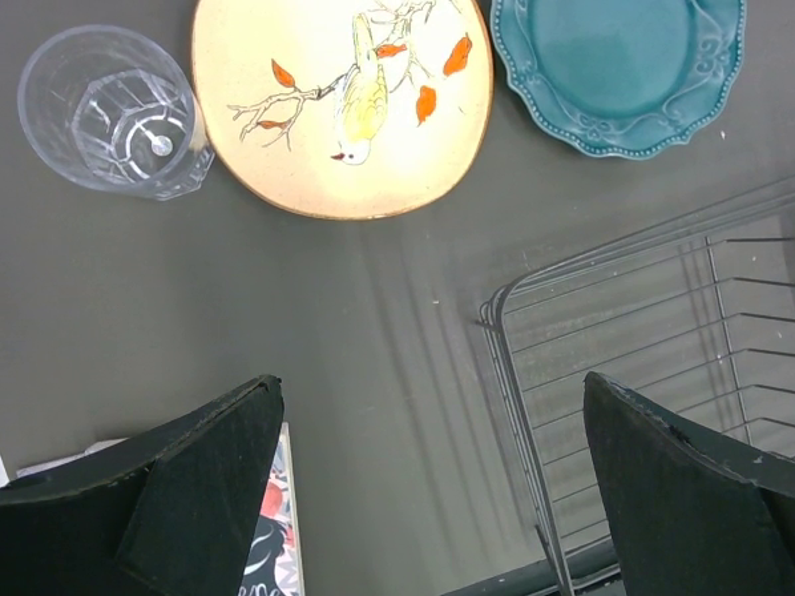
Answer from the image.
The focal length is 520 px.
Should the TCP slide left or right to align with the cream-yellow floral plate seen at (347, 107)?
Answer: Left
How far in the gripper's pointing direction does the cream-yellow floral plate seen at (347, 107) lie beyond the fingertips?
Answer: Roughly 267 millimeters
From the tips of the fingers, how far forward along the approach axis is the teal scalloped plate seen at (622, 79)?
Answer: Roughly 319 millimeters
Does the teal scalloped plate seen at (622, 79) lie on the left-hand or right-hand side of the gripper?
Answer: Right
